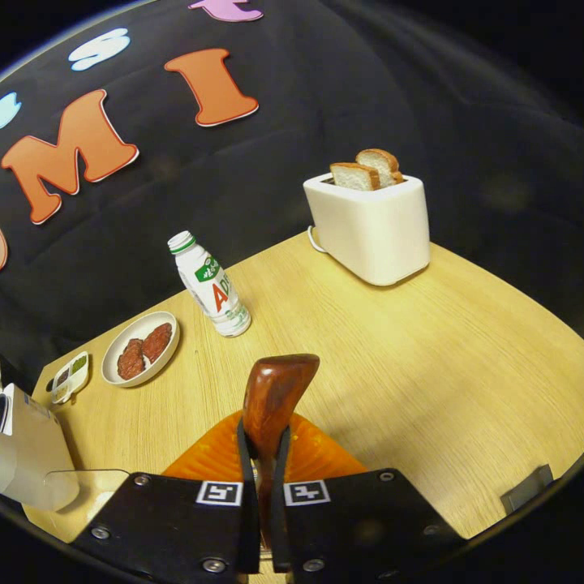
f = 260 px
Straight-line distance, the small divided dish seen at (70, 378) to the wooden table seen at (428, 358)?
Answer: 74.8 cm
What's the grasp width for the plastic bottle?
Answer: 6.1 cm
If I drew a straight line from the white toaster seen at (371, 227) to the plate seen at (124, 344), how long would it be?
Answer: 55.3 cm
